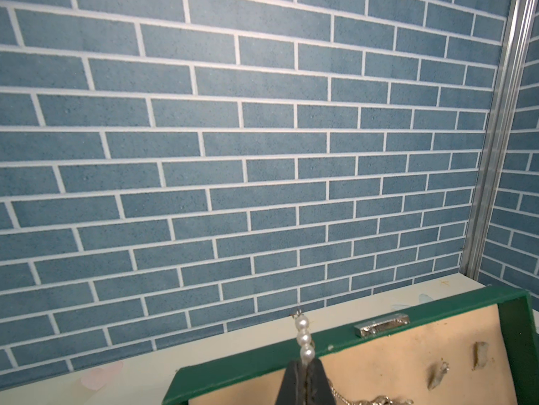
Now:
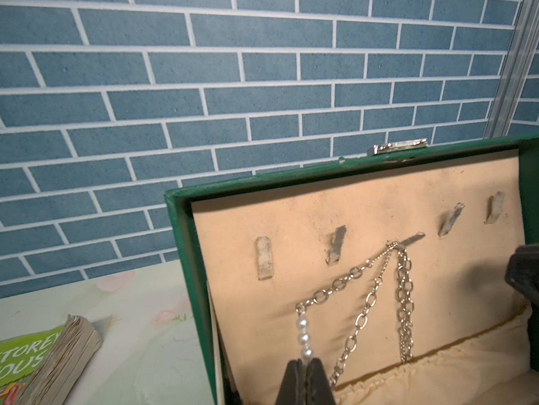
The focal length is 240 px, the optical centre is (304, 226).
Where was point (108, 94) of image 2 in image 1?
[121, 196]
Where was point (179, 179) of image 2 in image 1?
[178, 268]
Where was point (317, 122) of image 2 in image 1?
[313, 213]
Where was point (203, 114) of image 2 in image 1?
[207, 209]
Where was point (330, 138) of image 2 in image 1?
[326, 225]
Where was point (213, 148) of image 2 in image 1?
[214, 239]
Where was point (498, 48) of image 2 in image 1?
[473, 147]
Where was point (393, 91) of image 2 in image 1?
[383, 184]
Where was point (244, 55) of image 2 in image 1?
[248, 161]
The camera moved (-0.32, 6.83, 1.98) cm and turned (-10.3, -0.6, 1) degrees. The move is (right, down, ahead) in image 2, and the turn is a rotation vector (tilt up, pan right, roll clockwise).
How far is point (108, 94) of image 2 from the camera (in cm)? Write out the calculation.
Same point in image 1: (121, 196)
Lens distortion: small, but non-square pixels can throw off triangulation
Depth by eye ≈ 32.5 cm
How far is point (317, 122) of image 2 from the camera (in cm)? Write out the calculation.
Same point in image 1: (313, 213)
Lens distortion: small, but non-square pixels can throw off triangulation
Depth by eye ≈ 44.0 cm
